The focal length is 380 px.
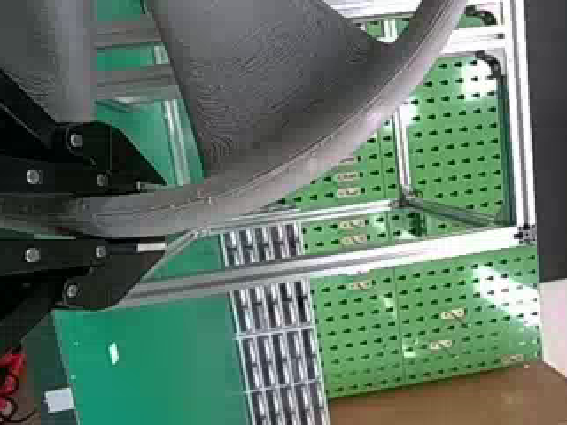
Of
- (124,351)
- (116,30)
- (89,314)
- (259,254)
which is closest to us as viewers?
(116,30)

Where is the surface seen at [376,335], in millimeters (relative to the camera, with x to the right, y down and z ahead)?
(309, 408, 1240)

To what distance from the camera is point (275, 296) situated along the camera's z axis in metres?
1.062

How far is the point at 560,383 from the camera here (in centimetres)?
114.5

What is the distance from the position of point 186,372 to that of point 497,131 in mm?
1114

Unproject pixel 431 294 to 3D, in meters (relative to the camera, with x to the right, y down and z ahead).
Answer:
(0.491, 0.273, 1.224)

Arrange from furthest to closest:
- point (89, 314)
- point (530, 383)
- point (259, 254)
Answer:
point (530, 383) > point (259, 254) > point (89, 314)

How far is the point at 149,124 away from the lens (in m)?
0.645

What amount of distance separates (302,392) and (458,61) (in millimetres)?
1098

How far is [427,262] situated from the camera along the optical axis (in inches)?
47.69

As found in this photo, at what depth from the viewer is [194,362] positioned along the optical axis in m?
0.672

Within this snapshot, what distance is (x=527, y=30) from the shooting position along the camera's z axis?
3.838 feet

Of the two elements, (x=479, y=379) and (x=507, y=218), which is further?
(x=479, y=379)

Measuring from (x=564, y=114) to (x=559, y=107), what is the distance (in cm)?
3.2

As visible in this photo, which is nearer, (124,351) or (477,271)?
(124,351)

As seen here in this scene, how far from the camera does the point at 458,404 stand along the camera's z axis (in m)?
1.134

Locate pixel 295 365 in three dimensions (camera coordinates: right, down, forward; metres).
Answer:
(0.034, 0.434, 1.078)

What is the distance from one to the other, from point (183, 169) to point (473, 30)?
55.2 centimetres

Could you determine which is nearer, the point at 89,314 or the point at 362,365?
the point at 89,314

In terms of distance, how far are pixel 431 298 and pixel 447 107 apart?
2.033 ft

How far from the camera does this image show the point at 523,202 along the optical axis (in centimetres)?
35.2

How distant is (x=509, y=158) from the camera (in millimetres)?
352

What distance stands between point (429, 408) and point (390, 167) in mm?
764
